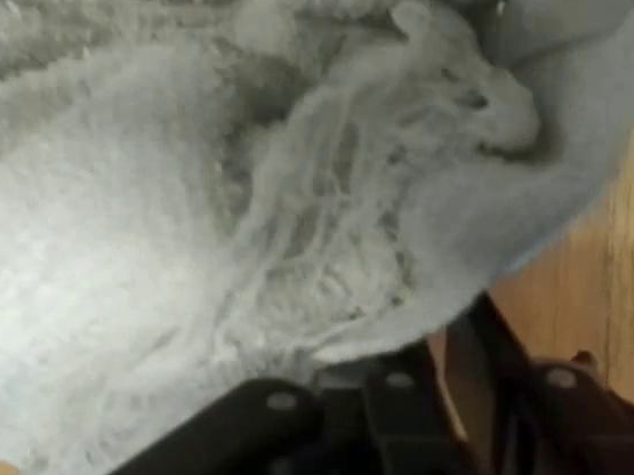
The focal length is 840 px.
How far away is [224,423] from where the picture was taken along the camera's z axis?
0.114 m

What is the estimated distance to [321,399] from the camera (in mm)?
132

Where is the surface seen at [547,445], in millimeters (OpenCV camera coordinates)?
(31, 28, 115)

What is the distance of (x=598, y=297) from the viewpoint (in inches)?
11.94

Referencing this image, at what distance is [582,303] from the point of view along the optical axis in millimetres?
304

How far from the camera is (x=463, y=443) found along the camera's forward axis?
0.105 metres

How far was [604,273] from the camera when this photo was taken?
0.302 m

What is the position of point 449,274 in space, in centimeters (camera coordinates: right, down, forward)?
(2.3, 0.6, 14.5)

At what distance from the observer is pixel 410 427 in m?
0.115

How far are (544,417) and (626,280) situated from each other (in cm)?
19.8

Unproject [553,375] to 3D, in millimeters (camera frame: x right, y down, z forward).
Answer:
(36, 21, 130)

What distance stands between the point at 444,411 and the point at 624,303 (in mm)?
204

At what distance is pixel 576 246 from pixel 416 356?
181mm

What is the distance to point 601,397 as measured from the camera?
0.414ft

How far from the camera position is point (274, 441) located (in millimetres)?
112
